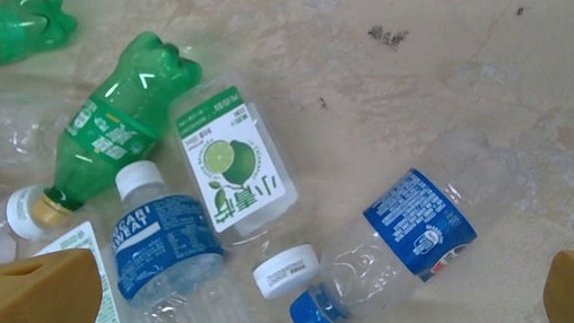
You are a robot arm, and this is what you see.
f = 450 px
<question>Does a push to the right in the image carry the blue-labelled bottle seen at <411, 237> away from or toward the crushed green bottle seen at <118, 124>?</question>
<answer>away from</answer>
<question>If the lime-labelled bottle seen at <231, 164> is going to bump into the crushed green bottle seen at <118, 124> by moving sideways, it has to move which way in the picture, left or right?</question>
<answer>left</answer>
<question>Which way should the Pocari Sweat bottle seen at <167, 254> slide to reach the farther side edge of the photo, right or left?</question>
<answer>right</answer>
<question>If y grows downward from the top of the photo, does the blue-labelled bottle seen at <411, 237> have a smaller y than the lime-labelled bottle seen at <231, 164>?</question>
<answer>no</answer>
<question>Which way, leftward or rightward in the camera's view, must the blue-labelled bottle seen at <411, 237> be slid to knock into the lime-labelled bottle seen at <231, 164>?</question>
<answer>leftward</answer>
